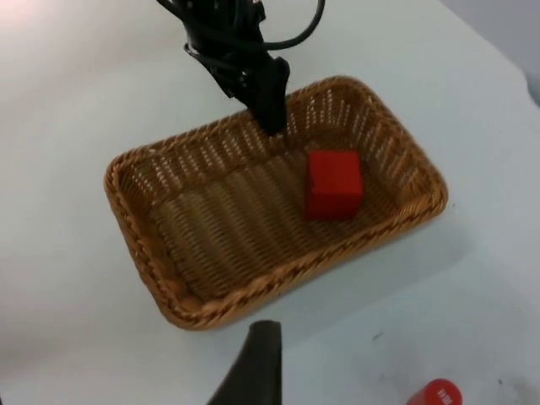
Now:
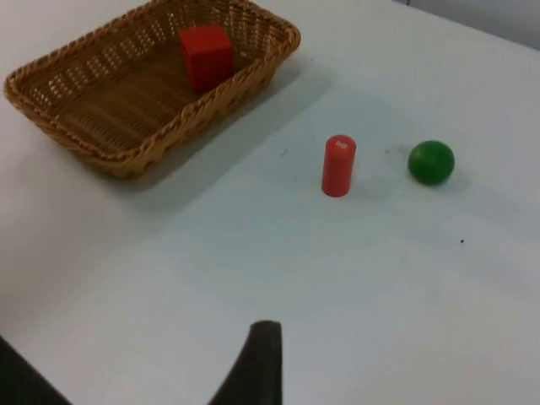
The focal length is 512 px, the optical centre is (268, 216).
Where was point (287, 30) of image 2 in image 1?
[434, 186]
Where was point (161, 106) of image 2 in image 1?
[264, 224]
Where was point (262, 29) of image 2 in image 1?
[406, 166]
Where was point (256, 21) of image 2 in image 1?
[403, 154]
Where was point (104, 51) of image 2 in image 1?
[224, 142]
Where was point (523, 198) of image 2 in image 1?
out of view
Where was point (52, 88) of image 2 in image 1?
[158, 173]
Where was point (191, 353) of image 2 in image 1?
out of view
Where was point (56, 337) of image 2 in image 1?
out of view
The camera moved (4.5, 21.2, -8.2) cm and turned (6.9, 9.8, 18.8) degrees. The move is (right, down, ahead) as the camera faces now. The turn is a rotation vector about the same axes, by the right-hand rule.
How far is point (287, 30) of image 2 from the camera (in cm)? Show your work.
In image 1: (434, 186)
Lens distortion: small
Without the rotation = (434, 186) rotated by (-6.9, -9.8, -18.8) degrees = (335, 211)
Shift in y = 211 - 30 = 181 px
Pixels from centre = 211 - 216 = -5 px
Depth = (focal length * move down - pixels from centre * move ahead) / shift = (512 * 21.2 - (-5) * (-8.2)) / 181 = (10854.4 - 41) / 181 = 10813.4 / 181 = 59.7 cm
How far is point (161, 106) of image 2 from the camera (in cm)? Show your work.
In image 1: (264, 224)
Lens distortion: small
Without the rotation = (264, 224) rotated by (-6.9, -9.8, -18.8) degrees = (190, 301)
Shift in y = 301 - 106 = 195 px
Pixels from centre = 301 - 216 = 85 px
Depth = (focal length * move down - pixels from centre * move ahead) / shift = (512 * 21.2 - 85 * (-8.2)) / 195 = (10854.4 - (-697)) / 195 = 11551.4 / 195 = 59.2 cm
